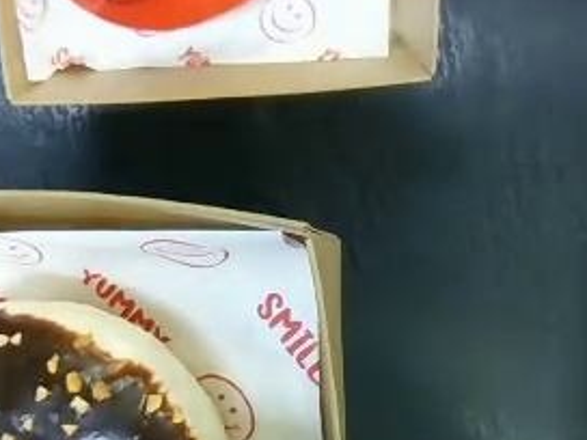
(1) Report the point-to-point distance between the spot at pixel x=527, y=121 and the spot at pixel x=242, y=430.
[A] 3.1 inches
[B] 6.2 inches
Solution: [B]
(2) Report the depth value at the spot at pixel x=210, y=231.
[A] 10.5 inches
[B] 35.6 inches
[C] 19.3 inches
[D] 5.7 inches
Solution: [D]
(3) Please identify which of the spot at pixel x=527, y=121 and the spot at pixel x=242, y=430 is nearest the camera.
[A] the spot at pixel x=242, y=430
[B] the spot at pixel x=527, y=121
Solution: [A]
